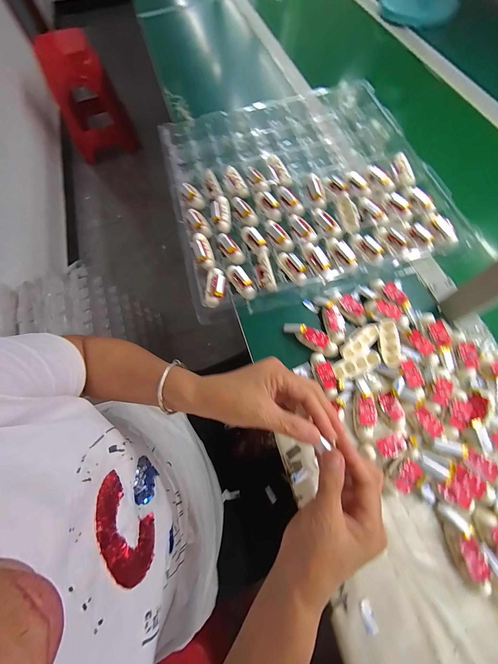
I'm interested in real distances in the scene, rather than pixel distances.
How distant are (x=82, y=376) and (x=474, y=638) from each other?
1.620ft

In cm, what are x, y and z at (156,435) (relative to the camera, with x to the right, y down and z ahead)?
(-14.3, 15.9, 37.8)

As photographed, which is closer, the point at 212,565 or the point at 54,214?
the point at 212,565

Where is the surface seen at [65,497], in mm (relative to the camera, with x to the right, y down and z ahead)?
(-146, 131, 195)

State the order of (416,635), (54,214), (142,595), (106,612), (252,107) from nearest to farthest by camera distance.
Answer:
(106,612) < (142,595) < (416,635) < (252,107) < (54,214)

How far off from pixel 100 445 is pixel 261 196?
0.449 metres

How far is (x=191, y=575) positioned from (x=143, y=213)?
5.210 ft

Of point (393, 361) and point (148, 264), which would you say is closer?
point (393, 361)

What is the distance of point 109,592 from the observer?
19.2cm

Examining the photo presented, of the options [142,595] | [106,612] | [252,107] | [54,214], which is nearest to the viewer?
[106,612]

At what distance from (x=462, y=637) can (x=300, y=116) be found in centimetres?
84.4

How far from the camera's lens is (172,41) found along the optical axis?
2.649 feet

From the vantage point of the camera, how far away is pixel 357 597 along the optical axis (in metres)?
0.260

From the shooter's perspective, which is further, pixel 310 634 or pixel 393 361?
pixel 393 361

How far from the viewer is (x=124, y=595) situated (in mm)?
201

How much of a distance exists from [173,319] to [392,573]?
1.097m

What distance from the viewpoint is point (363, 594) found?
260mm

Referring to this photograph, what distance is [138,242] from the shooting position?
1402 mm

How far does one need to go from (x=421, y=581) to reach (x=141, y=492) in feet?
1.039

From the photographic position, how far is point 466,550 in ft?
0.847

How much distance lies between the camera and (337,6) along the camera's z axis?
3.460 feet

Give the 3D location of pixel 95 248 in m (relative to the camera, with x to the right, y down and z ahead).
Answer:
(-0.901, -0.491, 1.435)

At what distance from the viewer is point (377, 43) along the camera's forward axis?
2.520 ft
